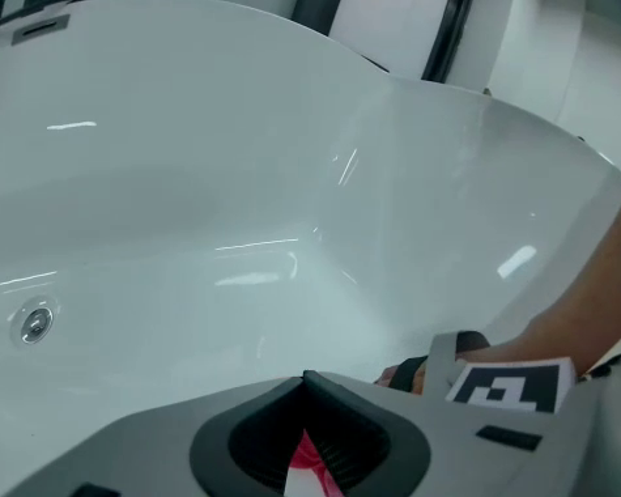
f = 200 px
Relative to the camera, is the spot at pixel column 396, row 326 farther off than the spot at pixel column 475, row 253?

Yes

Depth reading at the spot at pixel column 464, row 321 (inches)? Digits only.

10.1

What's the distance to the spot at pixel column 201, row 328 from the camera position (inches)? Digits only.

9.8

